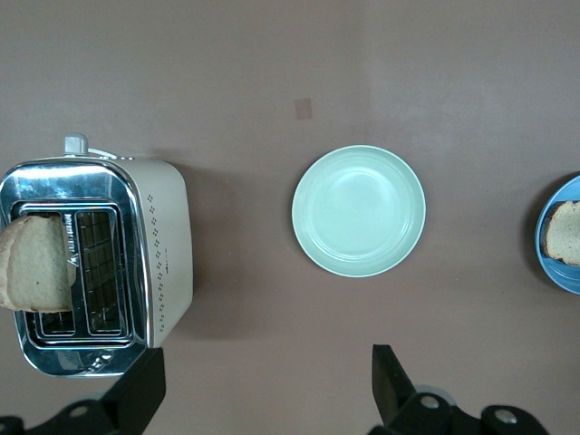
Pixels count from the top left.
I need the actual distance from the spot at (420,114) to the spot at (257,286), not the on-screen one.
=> Close to 0.366 metres.
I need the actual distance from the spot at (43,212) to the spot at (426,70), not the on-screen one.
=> Close to 0.531 metres.
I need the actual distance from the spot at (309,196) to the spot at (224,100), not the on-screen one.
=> Close to 0.192 metres.
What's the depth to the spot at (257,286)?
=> That's 0.567 metres.
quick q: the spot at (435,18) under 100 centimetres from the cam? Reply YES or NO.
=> YES.
